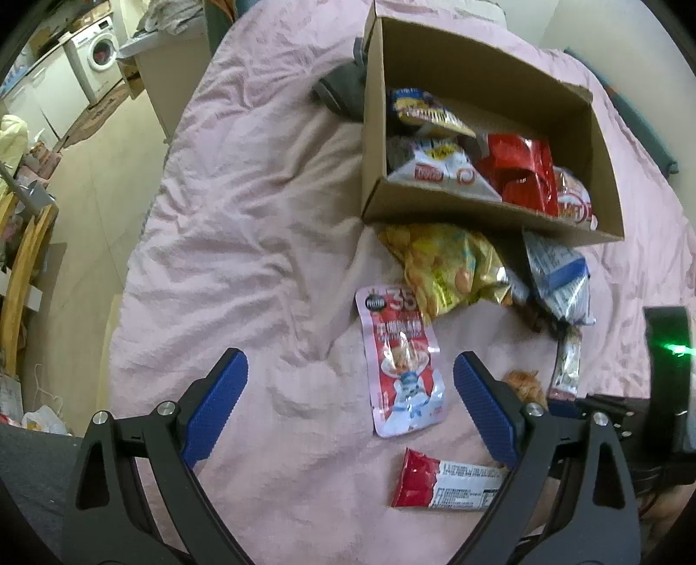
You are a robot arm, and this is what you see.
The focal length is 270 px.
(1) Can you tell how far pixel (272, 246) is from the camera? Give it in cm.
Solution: 20.4 cm.
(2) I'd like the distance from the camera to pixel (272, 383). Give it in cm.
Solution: It's roughly 17.0 cm from the lens.
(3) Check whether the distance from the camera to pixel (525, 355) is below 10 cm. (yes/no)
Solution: No.
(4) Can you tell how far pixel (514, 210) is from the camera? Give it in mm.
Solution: It's about 155 mm away.
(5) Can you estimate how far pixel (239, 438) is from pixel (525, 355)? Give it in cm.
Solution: That's roughly 23.9 cm.
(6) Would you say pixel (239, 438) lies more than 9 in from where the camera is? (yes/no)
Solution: No.
